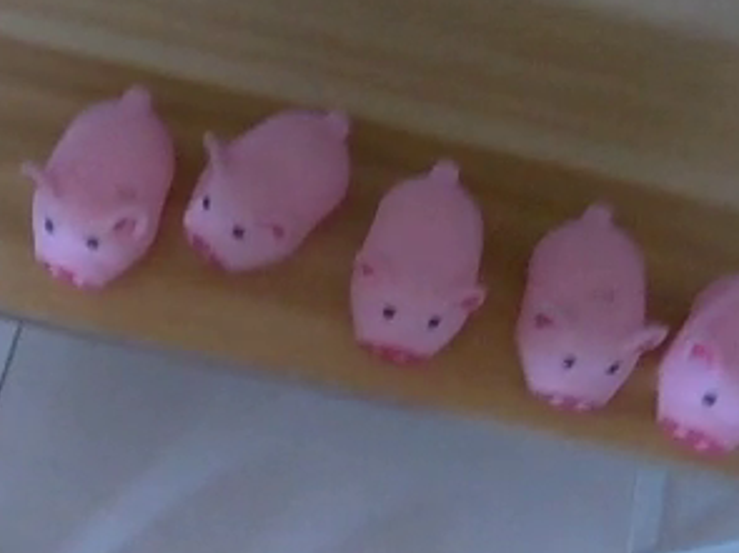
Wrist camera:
Which is further off, pixel (637, 171) or pixel (539, 349)? Answer in a sentence. -> Ranking pixel (637, 171) and pixel (539, 349) by depth, the farther comes out as pixel (637, 171).
Which is further off, pixel (56, 541) or pixel (487, 426)? Answer in a sentence. -> Ranking pixel (56, 541) and pixel (487, 426) by depth, the farther comes out as pixel (56, 541).
Which is further off, pixel (61, 301) or pixel (665, 111)? Answer in a sentence. -> Ranking pixel (61, 301) and pixel (665, 111) by depth, the farther comes out as pixel (665, 111).
How long would a straight line from pixel (539, 349) to pixel (487, 426) be? (Unit: inches) Answer in a sentence. -> distance from pixel (539, 349) to pixel (487, 426) is roughly 1.1 inches
Tell me how far into the scene pixel (700, 178) sits, measured from the camera. (Unit: inches) Answer in a sentence. -> Pixel (700, 178) lies at roughly 11.2 inches from the camera.
If you measured straight from pixel (56, 541) to pixel (700, 178) with a ruler, what would you get? (Unit: inches) Answer in a sentence. -> distance from pixel (56, 541) to pixel (700, 178) is roughly 10.7 inches
